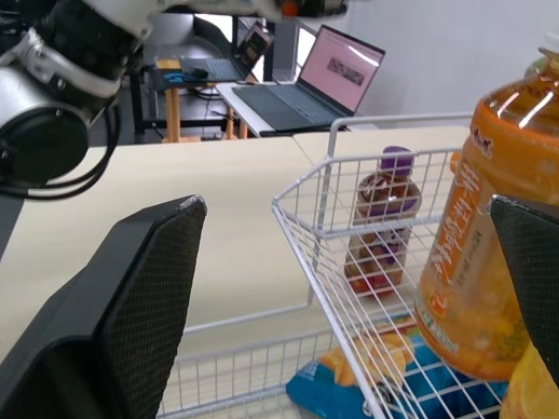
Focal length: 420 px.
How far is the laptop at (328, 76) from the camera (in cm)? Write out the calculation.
Physical span ≈ 35.8 cm
Opposite edges: (265, 121), (372, 46)
Span in the image = sqrt((372 - 265)^2 + (121 - 46)^2) = 131 px
Depth = focal length * physical span / span in the image = 420 * 35.8 / 131 = 114.8 cm
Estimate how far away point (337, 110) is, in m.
1.18
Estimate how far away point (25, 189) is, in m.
0.28
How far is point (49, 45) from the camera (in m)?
0.27
